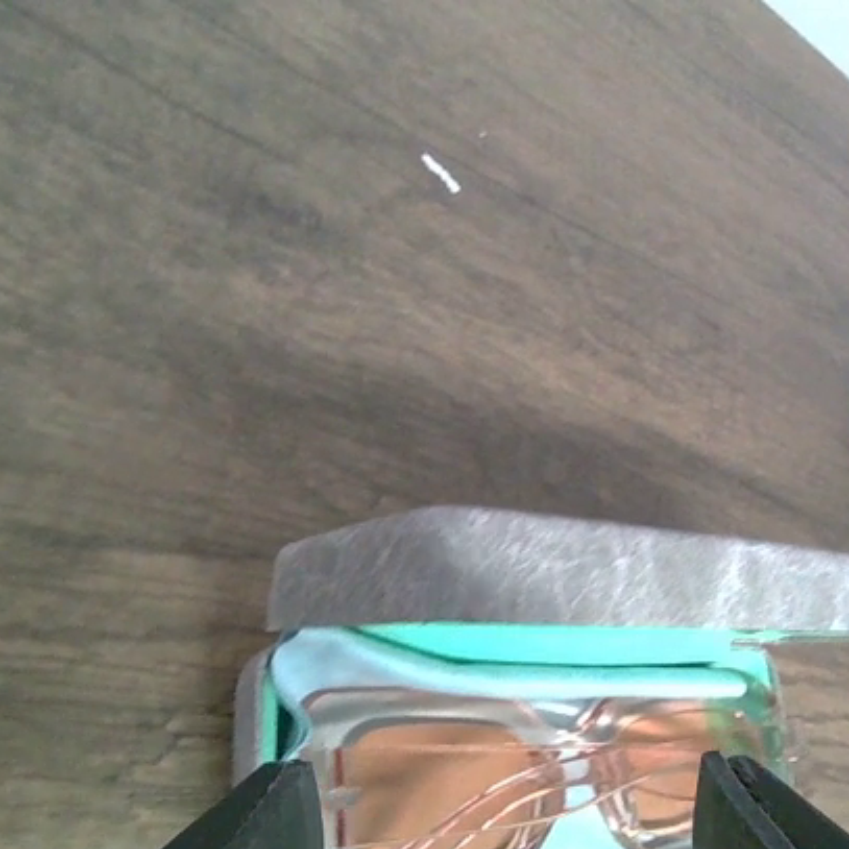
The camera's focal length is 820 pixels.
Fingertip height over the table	9.3 centimetres
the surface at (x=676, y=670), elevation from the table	1.9 centimetres
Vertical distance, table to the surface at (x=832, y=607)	8.1 centimetres
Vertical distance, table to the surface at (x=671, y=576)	8.3 centimetres
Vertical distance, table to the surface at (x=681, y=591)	8.2 centimetres
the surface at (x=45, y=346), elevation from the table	0.0 centimetres
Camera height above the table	17.5 centimetres
